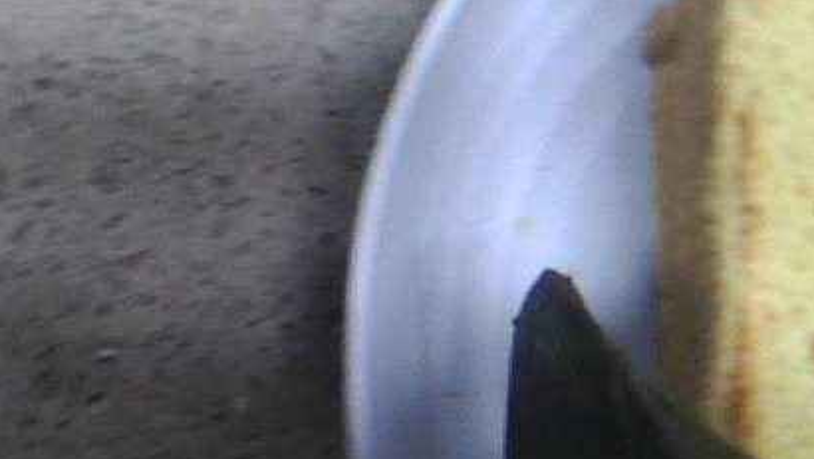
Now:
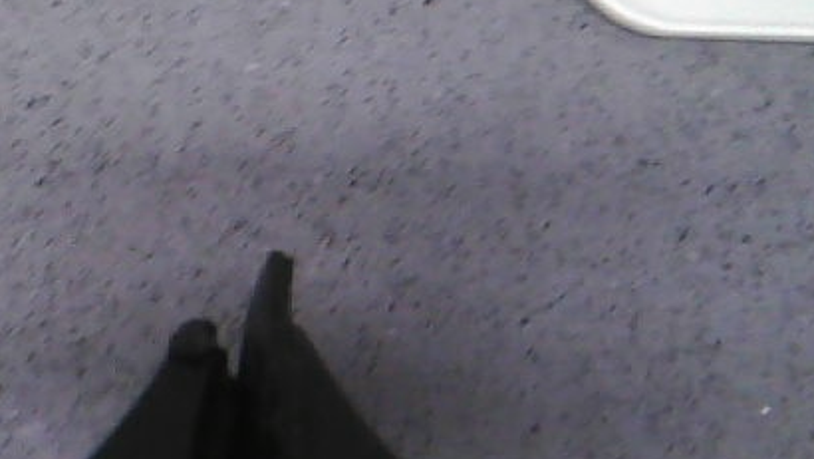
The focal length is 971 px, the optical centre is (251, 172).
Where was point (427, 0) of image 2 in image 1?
out of view
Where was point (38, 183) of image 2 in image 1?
out of view
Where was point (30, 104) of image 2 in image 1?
out of view
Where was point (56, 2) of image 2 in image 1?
out of view
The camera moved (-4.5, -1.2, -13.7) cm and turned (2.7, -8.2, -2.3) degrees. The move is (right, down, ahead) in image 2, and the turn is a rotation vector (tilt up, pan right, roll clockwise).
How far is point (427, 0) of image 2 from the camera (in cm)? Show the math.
Same point in image 1: out of view, so can't triangulate
Depth ≈ 33.6 cm
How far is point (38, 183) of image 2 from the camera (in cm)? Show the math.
Same point in image 1: out of view, so can't triangulate
Depth ≈ 32.7 cm
